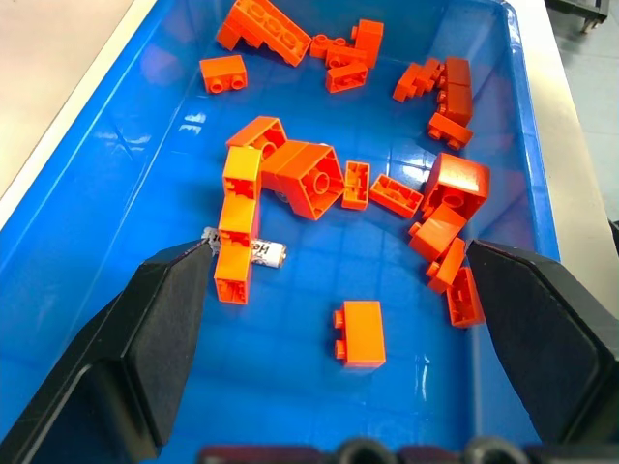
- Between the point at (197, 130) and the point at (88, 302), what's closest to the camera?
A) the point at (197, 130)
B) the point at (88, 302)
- B
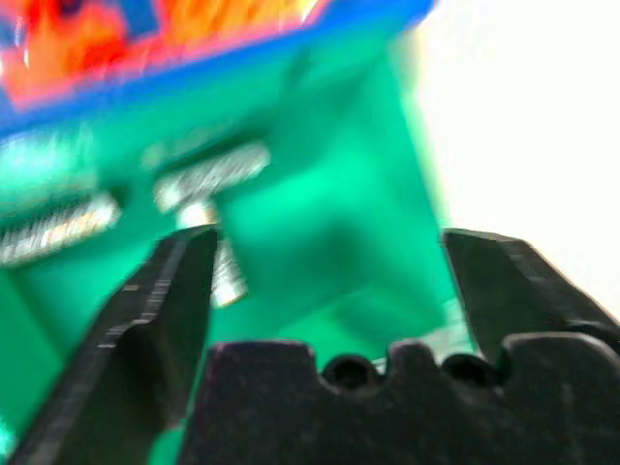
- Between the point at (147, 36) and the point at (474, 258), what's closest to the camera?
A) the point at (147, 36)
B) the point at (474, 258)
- B
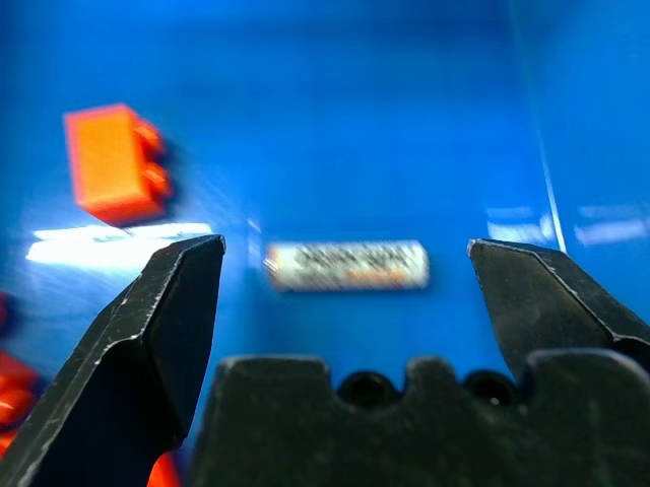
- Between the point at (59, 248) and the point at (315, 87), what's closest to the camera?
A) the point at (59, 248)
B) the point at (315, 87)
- A
